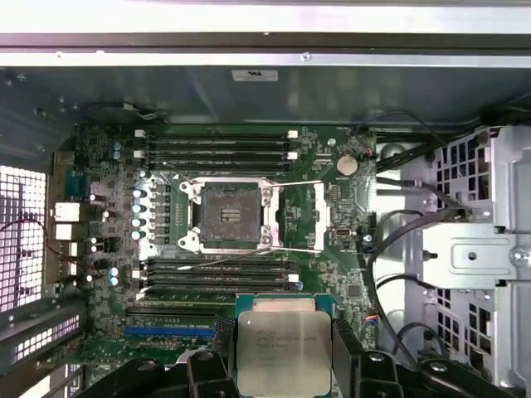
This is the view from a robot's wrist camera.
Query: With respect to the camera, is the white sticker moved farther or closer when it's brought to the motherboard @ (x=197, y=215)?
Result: farther
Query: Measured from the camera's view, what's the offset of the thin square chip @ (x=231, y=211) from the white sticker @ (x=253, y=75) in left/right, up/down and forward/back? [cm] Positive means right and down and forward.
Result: [-2.5, 9.4, 10.5]
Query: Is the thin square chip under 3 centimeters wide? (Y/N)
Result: N
